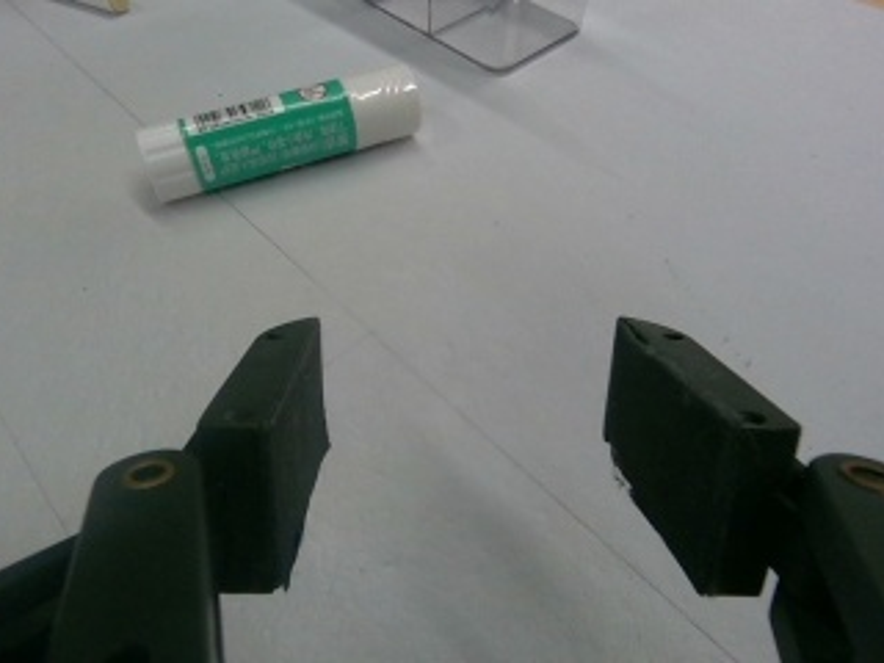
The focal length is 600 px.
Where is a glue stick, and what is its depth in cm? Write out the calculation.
Location: (277, 131)
Edge pixels: (147, 167), (417, 95)
Size in pixels = √((417 − 147)² + (167 − 95)²) = 279 px
Real size ≈ 9.5 cm
Distance = focal length × real size / size in pixels = 600 × 9.5 / 279 = 20.4 cm
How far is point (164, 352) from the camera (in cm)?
17.5
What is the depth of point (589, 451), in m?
0.16
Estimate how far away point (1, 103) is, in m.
0.25
